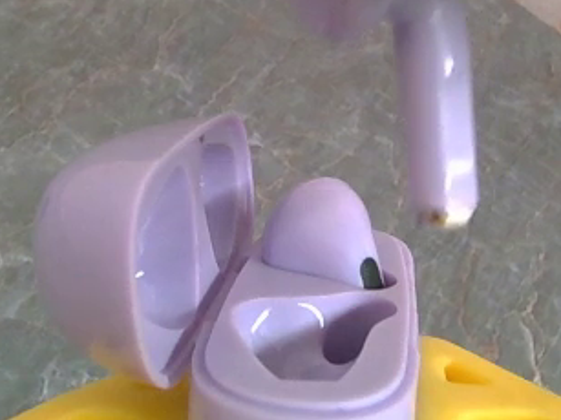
**Suppose the image is cut in two down the middle and only the right piece is saved. Is the part of the lavender charging case at (156, 280) in the saved piece?**
No

**If you swept your gaze across the photo from one side edge to the other, which edge, right or left, should you start from to reach the lavender charging case at (156, 280) as late as possible?**
Right

